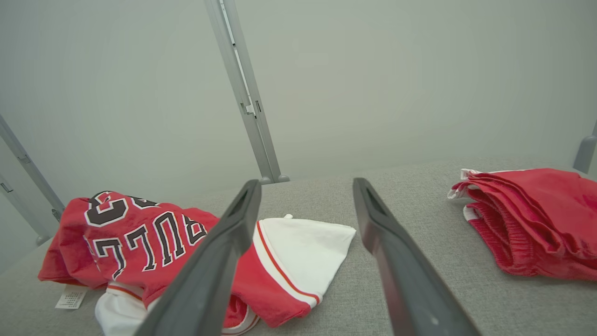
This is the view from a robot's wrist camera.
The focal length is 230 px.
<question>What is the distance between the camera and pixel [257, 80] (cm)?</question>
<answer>67.8 cm</answer>
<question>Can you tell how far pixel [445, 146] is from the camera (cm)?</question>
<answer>68.6 cm</answer>
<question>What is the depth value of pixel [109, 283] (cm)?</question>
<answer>25.3 cm</answer>
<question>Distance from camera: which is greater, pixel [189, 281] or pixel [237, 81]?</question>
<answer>Pixel [237, 81]</answer>
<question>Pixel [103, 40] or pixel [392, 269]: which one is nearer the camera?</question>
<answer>Pixel [392, 269]</answer>
